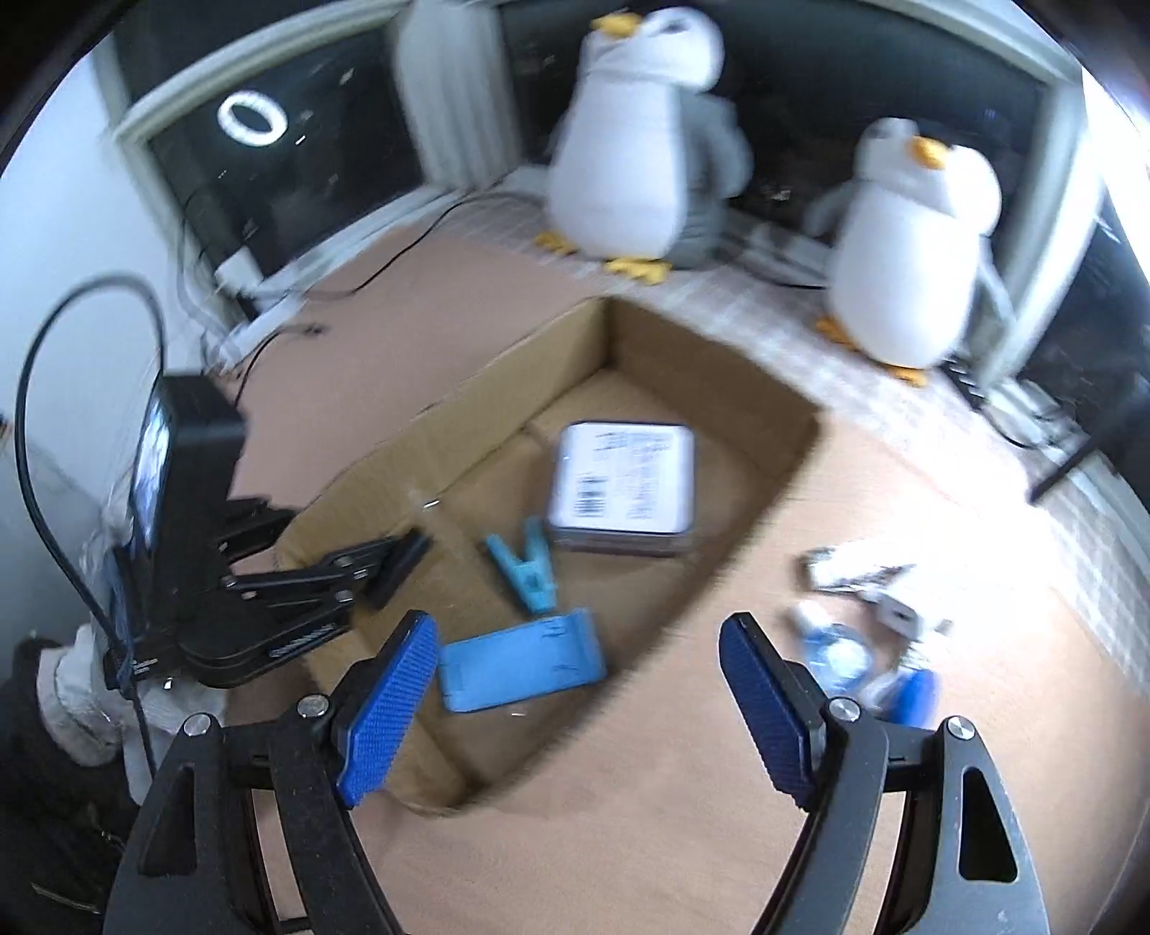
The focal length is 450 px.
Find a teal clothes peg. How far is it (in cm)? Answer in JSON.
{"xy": [529, 572], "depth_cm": 22.5}
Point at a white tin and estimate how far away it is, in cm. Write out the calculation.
Pixel: (622, 486)
Edge pixels: (552, 484), (693, 491)
Size in pixels = √((693 − 552)² + (491 − 484)²) = 141 px
Actual size ≈ 7.3 cm
Distance = focal length × actual size ÷ size in pixels = 450 × 7.3 ÷ 141 = 23.3 cm
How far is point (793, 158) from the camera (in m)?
0.30
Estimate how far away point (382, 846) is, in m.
0.17
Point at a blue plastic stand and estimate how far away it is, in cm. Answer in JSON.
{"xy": [521, 665], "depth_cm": 20.4}
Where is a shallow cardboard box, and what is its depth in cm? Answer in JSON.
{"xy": [708, 367], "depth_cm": 24.4}
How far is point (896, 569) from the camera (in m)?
0.21
